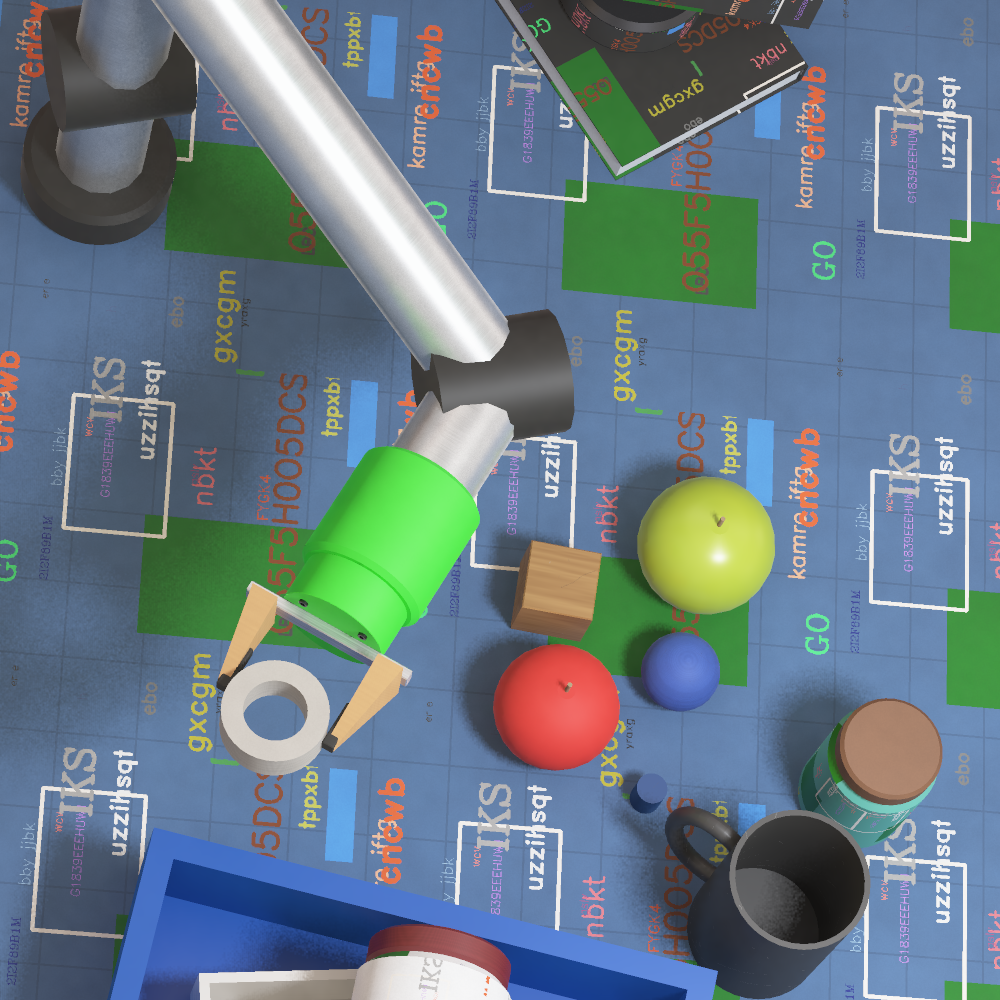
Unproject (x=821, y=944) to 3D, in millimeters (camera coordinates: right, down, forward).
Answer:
(164, 227, 2331)

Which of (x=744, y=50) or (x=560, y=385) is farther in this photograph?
(x=744, y=50)

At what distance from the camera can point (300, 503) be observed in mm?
2483

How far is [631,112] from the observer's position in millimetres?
2571

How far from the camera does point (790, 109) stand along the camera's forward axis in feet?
8.564

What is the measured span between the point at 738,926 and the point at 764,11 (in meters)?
0.535

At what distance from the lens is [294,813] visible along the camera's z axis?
7.952 feet

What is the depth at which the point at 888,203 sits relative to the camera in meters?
2.600

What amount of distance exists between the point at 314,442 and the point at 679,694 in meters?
0.245

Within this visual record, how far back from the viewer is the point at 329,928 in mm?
2386

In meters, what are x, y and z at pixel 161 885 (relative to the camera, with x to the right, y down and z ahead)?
(-0.172, 0.196, 2.322)

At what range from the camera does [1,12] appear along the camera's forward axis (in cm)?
255.1

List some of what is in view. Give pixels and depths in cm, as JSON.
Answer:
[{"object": "mug", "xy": [771, 897], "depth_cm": 244.7}]

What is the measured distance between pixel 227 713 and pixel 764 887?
35.9 centimetres

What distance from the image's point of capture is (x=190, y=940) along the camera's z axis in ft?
7.837

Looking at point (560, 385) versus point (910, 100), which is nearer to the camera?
point (560, 385)

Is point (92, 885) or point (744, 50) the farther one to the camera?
point (744, 50)

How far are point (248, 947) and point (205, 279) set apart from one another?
0.379 meters
